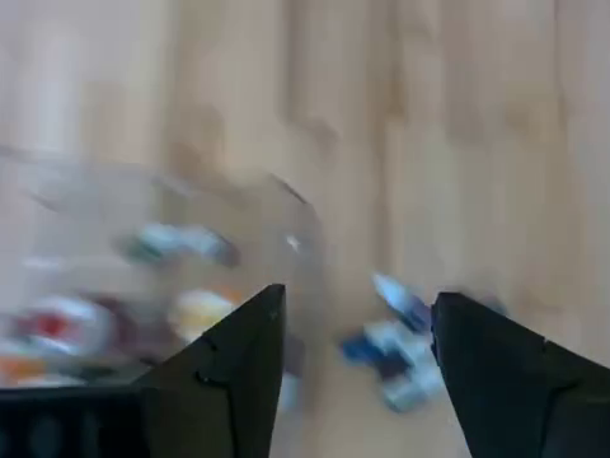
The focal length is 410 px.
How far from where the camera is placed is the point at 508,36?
342 mm

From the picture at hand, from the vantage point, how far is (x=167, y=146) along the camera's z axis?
367 mm

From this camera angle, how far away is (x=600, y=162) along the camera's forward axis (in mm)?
308

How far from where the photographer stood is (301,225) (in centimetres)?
33.3

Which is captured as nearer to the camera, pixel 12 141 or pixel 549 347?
pixel 549 347

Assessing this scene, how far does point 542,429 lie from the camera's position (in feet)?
0.20

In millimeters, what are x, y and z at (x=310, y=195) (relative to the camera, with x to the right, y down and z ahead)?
(5, -27, 338)

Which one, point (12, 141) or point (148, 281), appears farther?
point (12, 141)

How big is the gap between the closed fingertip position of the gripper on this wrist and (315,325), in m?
0.21

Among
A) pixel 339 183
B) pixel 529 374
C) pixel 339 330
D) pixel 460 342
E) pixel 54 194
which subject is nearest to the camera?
pixel 529 374

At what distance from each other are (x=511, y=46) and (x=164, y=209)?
1.067 ft

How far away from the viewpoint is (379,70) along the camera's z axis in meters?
0.35

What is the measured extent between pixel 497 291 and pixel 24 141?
16.92 inches

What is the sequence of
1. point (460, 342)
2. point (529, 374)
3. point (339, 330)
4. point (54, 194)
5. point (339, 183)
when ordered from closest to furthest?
point (529, 374) < point (460, 342) < point (339, 330) < point (339, 183) < point (54, 194)

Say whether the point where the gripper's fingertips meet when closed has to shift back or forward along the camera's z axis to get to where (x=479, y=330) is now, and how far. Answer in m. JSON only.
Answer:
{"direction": "back", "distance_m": 0.030}

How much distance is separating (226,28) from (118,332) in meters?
0.28

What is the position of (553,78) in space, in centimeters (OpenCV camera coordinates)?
(20.5, -12.5, 32.9)

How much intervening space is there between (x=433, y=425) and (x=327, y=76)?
11.46 inches

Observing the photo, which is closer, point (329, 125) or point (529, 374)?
point (529, 374)

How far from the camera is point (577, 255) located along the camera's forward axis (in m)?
0.30

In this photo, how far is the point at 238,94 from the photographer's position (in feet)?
1.21

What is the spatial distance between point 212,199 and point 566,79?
0.31 metres

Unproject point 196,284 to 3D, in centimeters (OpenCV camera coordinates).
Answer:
(-8.7, 4.5, 33.5)

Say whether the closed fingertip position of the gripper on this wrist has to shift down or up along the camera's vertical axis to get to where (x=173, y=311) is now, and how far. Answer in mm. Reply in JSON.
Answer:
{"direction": "down", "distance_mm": 45}

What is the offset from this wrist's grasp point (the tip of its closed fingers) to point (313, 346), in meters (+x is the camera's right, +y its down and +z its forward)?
(-0.009, 0.069, 0.202)

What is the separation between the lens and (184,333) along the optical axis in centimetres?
32.8

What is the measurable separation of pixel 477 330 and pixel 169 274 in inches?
11.78
